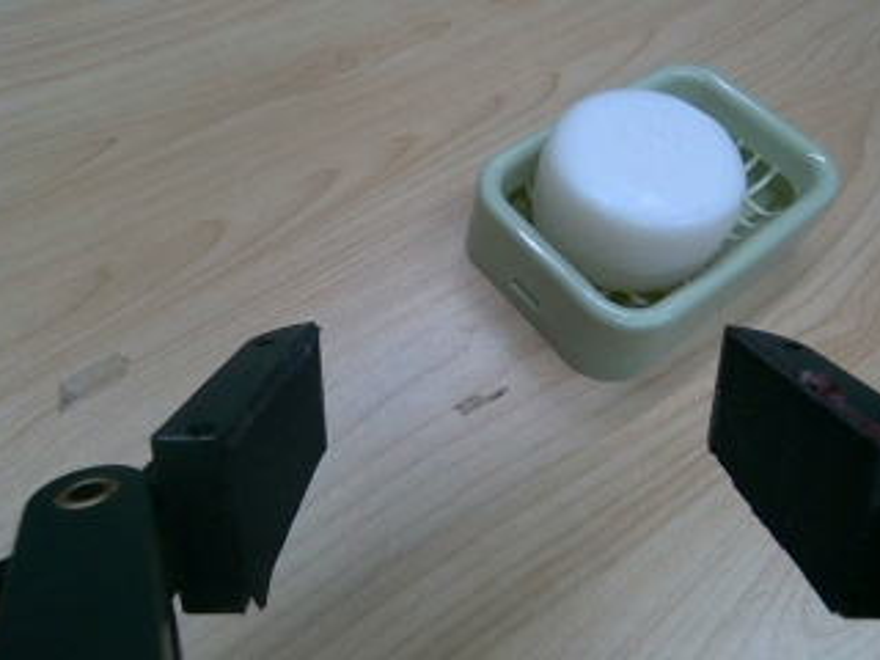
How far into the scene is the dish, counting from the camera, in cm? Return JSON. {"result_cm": 19.4}
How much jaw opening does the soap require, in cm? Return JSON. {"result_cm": 6.6}
